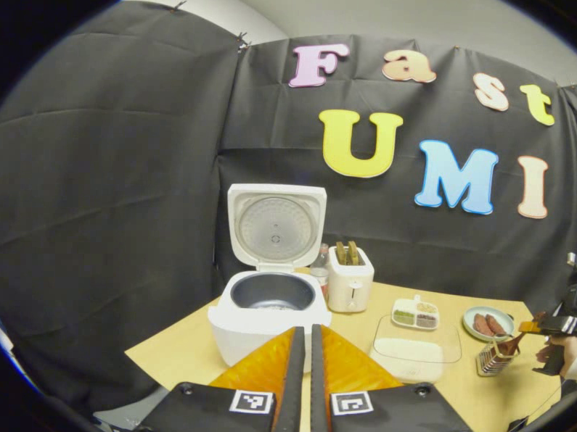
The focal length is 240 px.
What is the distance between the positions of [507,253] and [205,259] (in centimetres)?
146.6

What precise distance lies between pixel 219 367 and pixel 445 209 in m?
1.004

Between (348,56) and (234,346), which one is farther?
(348,56)

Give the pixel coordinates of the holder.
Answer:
(491, 358)

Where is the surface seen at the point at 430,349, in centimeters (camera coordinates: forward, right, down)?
(42.4, 36.1, 39.5)

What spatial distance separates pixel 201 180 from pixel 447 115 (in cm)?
116.4

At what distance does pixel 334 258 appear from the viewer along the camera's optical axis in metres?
0.760

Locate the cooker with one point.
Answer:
(271, 318)

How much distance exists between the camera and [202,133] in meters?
1.034

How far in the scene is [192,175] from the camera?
1022 millimetres

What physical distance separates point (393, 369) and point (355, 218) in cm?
70.2

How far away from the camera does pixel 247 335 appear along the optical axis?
1.138ft

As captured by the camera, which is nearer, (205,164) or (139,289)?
(139,289)

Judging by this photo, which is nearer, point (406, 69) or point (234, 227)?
point (234, 227)

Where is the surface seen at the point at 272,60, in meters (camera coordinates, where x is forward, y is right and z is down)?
(1.023, -0.118, -0.993)

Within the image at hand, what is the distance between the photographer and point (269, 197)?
1.878 feet

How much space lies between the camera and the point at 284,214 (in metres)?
0.604

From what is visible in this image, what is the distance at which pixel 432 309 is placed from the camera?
628 mm

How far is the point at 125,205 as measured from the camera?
74.7 cm
